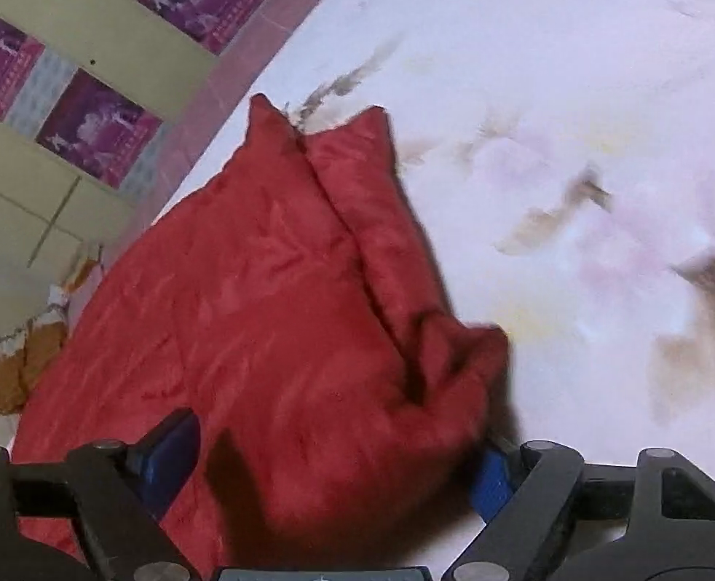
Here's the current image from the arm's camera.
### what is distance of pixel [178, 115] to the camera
2.25 m

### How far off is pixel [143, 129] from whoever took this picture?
2.22 m

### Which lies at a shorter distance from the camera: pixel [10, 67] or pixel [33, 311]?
pixel [10, 67]

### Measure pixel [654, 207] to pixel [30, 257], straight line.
2.73 m

